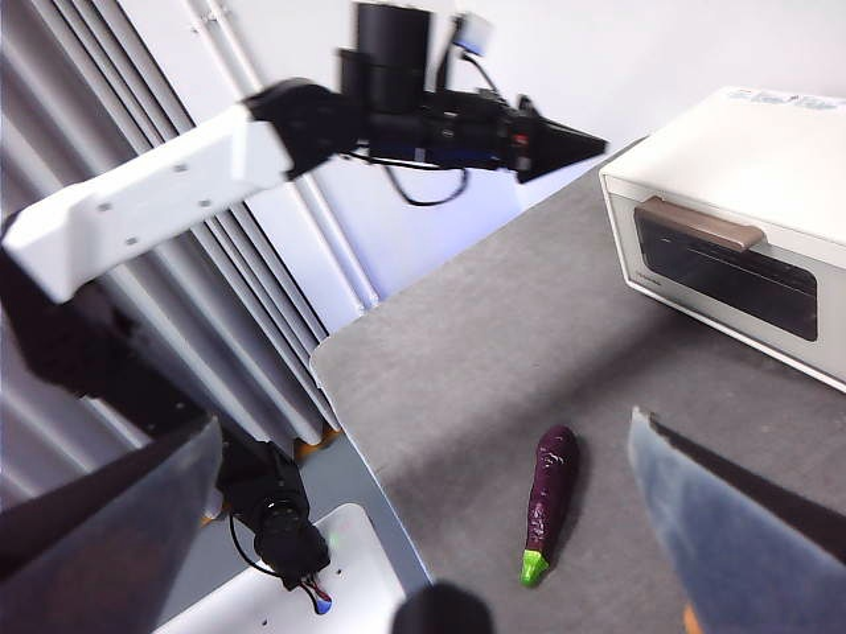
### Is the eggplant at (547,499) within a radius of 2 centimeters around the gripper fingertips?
no

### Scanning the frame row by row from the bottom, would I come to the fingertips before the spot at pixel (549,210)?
yes

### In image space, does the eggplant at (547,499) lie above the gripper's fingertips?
no

